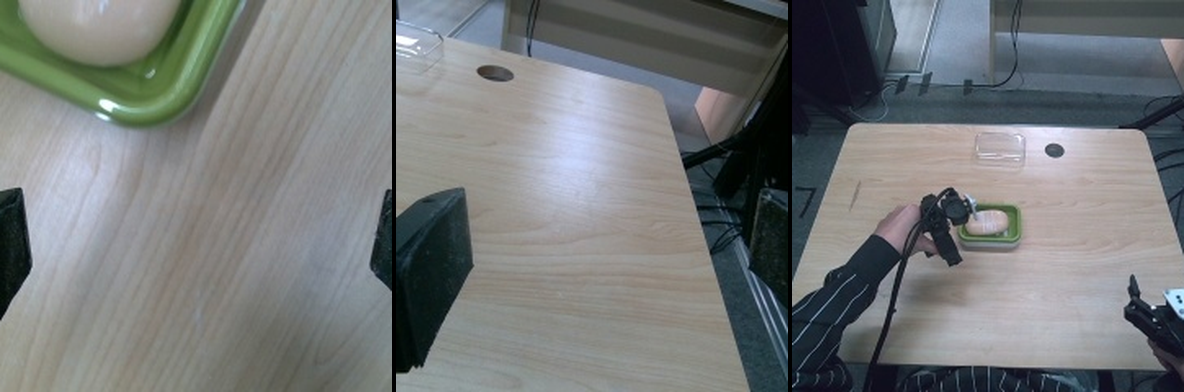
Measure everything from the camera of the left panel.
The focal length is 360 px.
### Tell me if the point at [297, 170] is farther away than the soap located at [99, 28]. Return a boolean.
True

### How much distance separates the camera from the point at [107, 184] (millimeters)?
150

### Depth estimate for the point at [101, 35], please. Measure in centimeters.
11.1

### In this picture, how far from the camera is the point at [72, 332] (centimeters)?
16.4

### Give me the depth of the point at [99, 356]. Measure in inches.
6.6

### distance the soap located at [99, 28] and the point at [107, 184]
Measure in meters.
0.063

